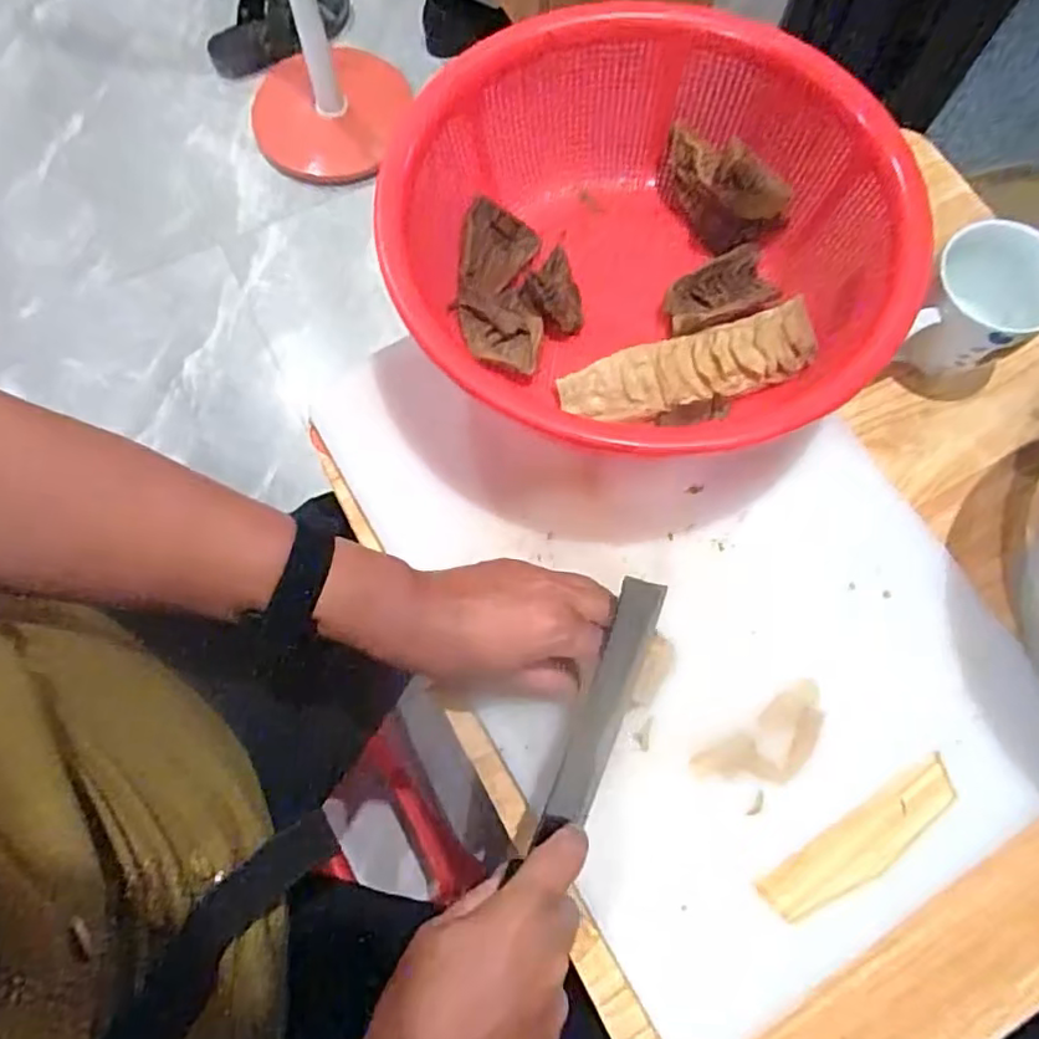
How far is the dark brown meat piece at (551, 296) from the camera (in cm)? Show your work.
Opposite edges: (550, 251), (577, 333)
Physical size ≈ 6.2 cm
Apparent size = √((577 − 550)² + (333 − 251)²) = 86 px
Focal length ≈ 720 px
Depth = focal length × physical size ÷ apparent size = 720 × 6.2 ÷ 86 = 51.9 cm
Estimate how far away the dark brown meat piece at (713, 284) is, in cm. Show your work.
Opposite edges: (670, 335), (775, 286)
Physical size ≈ 8.2 cm
Apparent size = √((775 − 670)² + (335 − 286)²) = 116 px
Depth = focal length × physical size ÷ apparent size = 720 × 8.2 ÷ 116 = 50.9 cm
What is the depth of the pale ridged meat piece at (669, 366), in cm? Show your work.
Opposite edges: (560, 407), (813, 330)
Physical size ≈ 18.0 cm
Apparent size = √((813 − 560)² + (407 − 330)²) = 264 px
Depth = focal length × physical size ÷ apparent size = 720 × 18.0 ÷ 264 = 49.1 cm
